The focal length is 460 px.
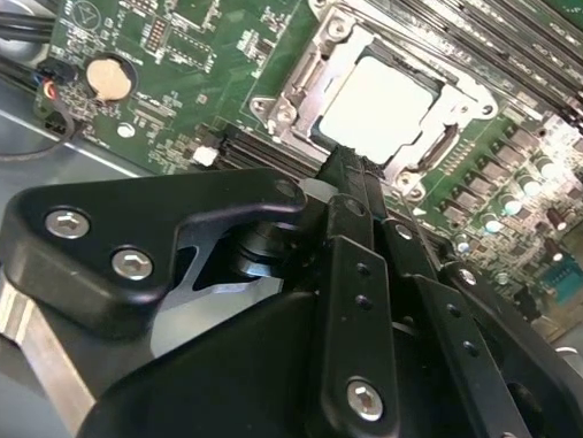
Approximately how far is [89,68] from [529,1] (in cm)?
19.5

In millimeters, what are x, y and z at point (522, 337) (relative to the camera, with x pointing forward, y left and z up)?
(99, -51, -26)

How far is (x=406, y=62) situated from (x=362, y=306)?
14.8cm

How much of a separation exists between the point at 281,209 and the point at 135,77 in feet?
0.48

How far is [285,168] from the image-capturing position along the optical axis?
0.23 meters

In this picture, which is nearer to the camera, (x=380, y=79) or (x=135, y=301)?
(x=135, y=301)

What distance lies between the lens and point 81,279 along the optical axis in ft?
0.22

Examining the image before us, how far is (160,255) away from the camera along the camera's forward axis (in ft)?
0.25

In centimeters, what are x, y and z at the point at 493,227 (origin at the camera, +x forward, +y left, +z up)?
(24.0, -10.9, -0.4)

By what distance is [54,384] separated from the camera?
0.07 metres

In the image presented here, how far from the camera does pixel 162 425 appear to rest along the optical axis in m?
0.06

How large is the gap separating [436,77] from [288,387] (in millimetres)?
171

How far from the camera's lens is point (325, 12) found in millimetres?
190

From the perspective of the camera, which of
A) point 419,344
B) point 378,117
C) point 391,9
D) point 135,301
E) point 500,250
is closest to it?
point 135,301

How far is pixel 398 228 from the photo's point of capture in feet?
0.41

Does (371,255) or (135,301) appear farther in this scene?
(371,255)

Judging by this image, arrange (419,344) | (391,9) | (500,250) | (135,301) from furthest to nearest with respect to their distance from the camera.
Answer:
(500,250) > (391,9) > (419,344) > (135,301)

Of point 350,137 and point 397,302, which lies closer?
point 397,302

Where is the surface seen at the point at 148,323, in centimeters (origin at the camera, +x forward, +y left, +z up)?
(7.3, 2.2, -1.6)

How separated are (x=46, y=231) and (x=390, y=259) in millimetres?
73

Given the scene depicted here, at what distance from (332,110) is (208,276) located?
12.9 centimetres

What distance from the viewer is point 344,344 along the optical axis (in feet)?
0.23

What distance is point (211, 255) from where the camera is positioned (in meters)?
0.11
